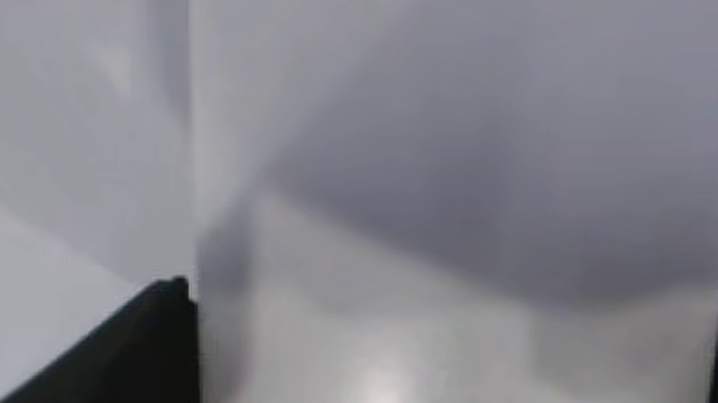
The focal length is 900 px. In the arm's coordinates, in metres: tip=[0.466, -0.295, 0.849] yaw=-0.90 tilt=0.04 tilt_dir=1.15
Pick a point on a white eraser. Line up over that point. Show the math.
White eraser: at (471, 196)
Where the gripper would land: (447, 332)
Gap right in the picture ≈ 0.002 m
Gap up in the picture ≈ 0.027 m
Picture right, in the arm's axes = (cos(yaw), sin(yaw)) = (cos(-0.90), sin(-0.90)) = (0.622, -0.783)
Picture up, in the arm's axes = (-sin(yaw), cos(yaw)) = (0.783, 0.622)
Move = gap right × picture right + gap up × picture up = 0.002 × (0.622, -0.783) + 0.027 × (0.783, 0.622) = (0.022, 0.015) m
New position = tip + move = (0.466, -0.295) + (0.022, 0.015) = (0.488, -0.280) m
Distance to move = √(0.022² + 0.015²) = 0.027 m
Lined up to begin with (within 0.02 m)? 0.027 ≥ 0.02, so no
